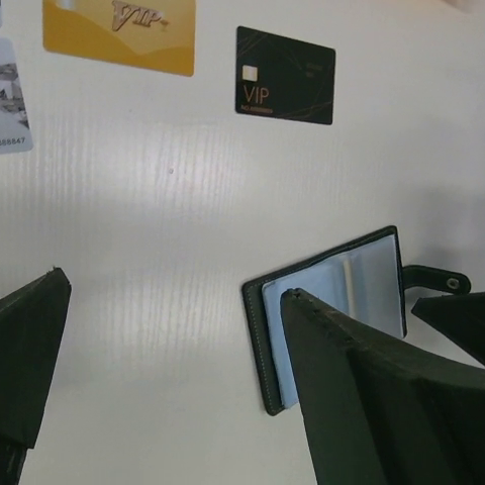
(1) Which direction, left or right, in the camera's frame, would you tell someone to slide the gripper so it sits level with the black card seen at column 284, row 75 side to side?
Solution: Right.
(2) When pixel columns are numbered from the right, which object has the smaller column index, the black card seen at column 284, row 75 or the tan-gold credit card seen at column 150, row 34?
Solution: The black card.
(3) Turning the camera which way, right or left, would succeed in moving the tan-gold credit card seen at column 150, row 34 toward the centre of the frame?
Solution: Left.
